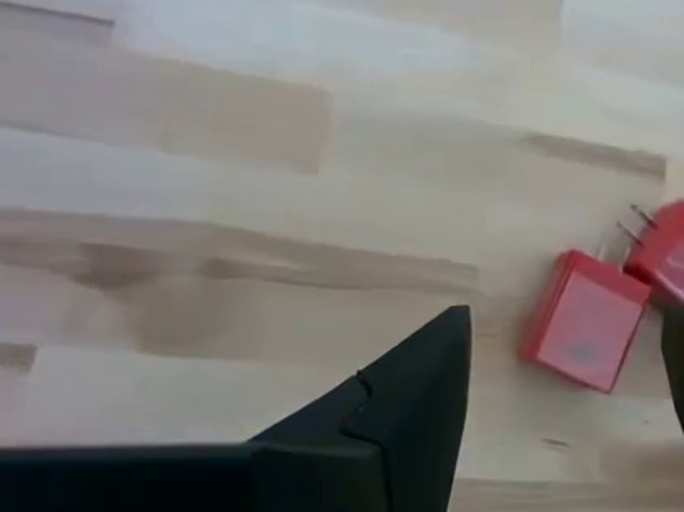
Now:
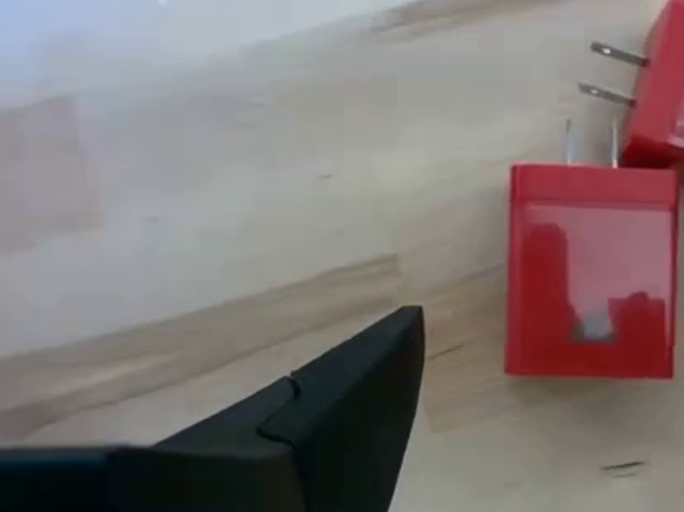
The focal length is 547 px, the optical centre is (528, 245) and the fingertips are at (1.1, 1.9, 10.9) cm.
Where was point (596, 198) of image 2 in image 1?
[607, 284]
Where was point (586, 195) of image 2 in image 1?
[603, 280]
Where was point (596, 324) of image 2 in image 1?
[581, 351]
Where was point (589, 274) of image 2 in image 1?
[588, 322]
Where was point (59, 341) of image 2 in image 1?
[256, 230]
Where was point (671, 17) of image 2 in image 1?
[678, 209]
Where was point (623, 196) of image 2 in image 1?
[621, 289]
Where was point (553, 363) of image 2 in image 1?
[551, 364]
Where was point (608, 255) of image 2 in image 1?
[602, 315]
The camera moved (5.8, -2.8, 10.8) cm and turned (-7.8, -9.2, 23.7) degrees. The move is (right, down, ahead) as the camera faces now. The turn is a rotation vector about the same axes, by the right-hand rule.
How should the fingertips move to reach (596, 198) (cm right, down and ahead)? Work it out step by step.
In image 1: (607, 284)
Lens distortion: small
Without the rotation = (607, 284) rotated by (7.8, 9.2, -23.7) degrees = (692, 156)
Shift in x = 692 - 596 = 96 px
Pixels from centre = 692 - 528 = 164 px
Depth = (focal length * move right - pixels from centre * move ahead) / shift = (547 * 5.8 - 164 * 10.8) / 96 = (3172.6 - 1771.2) / 96 = 1401.4 / 96 = 14.6 cm
Right of the camera = (x - centre x) * depth / focal length = (596 - 528) * 14.6 / 547 = 1.8 cm
Down from the camera = (y - centre y) * depth / focal length = (198 - 245) * 14.6 / 547 = -1.3 cm
From the fingertips = (right, down, depth) - fingertips = (1.8, -1.3, 14.6) - (1.1, 1.9, 10.9) = (0.7, -3.2, 3.7) cm
Between the fingers? no
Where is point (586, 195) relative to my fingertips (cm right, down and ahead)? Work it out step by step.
In image 1: (603, 280)
Lens distortion: small
Without the rotation = (603, 280) rotated by (7.8, 9.2, -23.7) degrees = (686, 154)
Shift in x = 686 - 586 = 100 px
Pixels from centre = 686 - 528 = 158 px
Depth = (focal length * move right - pixels from centre * move ahead) / shift = (547 * 5.8 - 158 * 10.8) / 100 = (3172.6 - 1706.4) / 100 = 1466.2 / 100 = 14.7 cm
Right of the camera = (x - centre x) * depth / focal length = (586 - 528) * 14.7 / 547 = 1.6 cm
Down from the camera = (y - centre y) * depth / focal length = (195 - 245) * 14.7 / 547 = -1.3 cm
From the fingertips = (right, down, depth) - fingertips = (1.6, -1.3, 14.7) - (1.1, 1.9, 10.9) = (0.5, -3.2, 3.8) cm
Between the fingers? no
